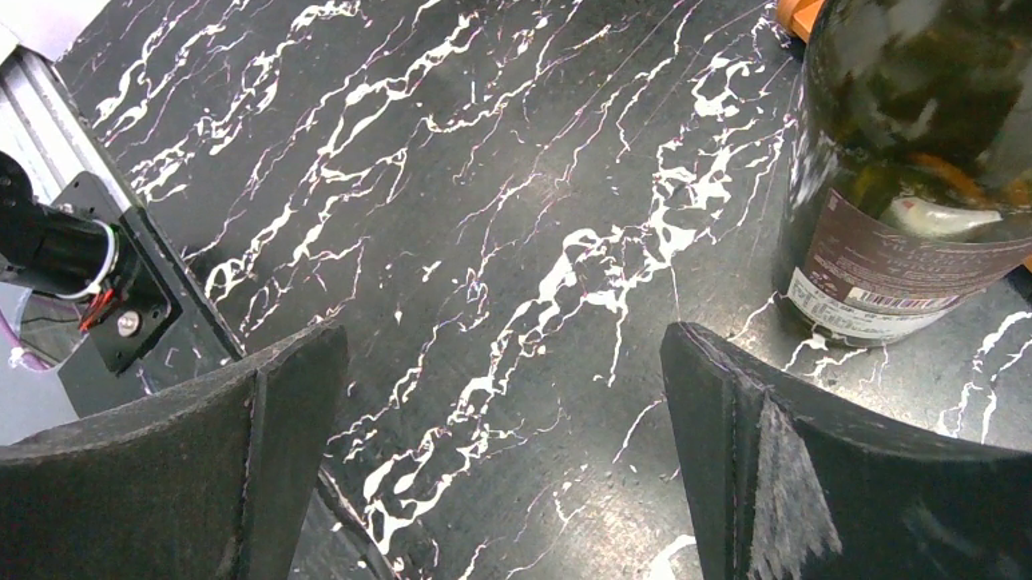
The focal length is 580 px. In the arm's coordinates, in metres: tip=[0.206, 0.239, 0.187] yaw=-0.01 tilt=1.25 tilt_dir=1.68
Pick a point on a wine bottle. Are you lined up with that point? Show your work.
Wine bottle: pixel (945, 165)
Where the gripper would land, going straight down: (631, 405)
Offset right in the image ~ 0.102 m
Offset up in the image ~ 0.025 m
Image right, in the arm's axes = (cos(yaw), sin(yaw)) = (cos(-0.01), sin(-0.01)) = (1.000, -0.010)
Image up, in the arm's axes = (-sin(yaw), cos(yaw)) = (0.010, 1.000)
Move = offset right * image right + offset up * image up = 0.102 * (1.000, -0.010) + 0.025 * (0.010, 1.000) = (0.102, 0.024) m
Target = tip + move = (0.206, 0.239) + (0.102, 0.024) = (0.308, 0.263) m
Distance to move = sqrt(0.102**2 + 0.024**2) = 0.105 m
Lined up (within 0.02 m)? 0.105 >= 0.02, so no
